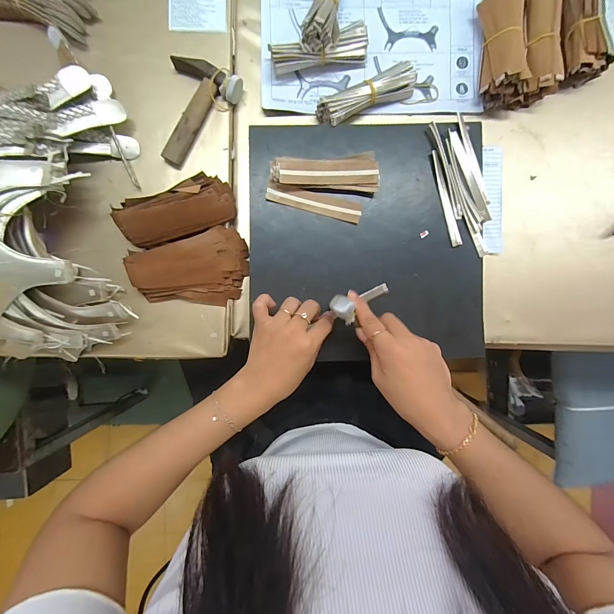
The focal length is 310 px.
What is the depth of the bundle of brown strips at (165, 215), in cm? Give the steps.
Edge pixels: (120, 231), (232, 191)
True size ≈ 14.8 cm
Size in the image = √((232 − 120)² + (231 − 191)²) = 119 px
Depth = focal length × true size ÷ size in the image = 310 × 14.8 ÷ 119 = 38.6 cm
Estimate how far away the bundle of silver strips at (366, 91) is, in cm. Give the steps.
Edge pixels: (317, 120), (417, 74)
True size ≈ 14.1 cm
Size in the image = √((417 − 317)² + (120 − 74)²) = 110 px
Depth = focal length × true size ÷ size in the image = 310 × 14.1 ÷ 110 = 39.7 cm
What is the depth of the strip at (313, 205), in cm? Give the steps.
Edge pixels: (266, 188), (361, 214)
True size ≈ 12.6 cm
Size in the image = √((361 − 266)² + (214 − 188)²) = 98 px
Depth = focal length × true size ÷ size in the image = 310 × 12.6 ÷ 98 = 39.9 cm
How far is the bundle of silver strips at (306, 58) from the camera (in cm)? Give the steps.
Edge pixels: (272, 65), (368, 40)
True size ≈ 12.7 cm
Size in the image = √((368 − 272)² + (65 − 40)²) = 99 px
Depth = focal length × true size ÷ size in the image = 310 × 12.7 ÷ 99 = 39.8 cm
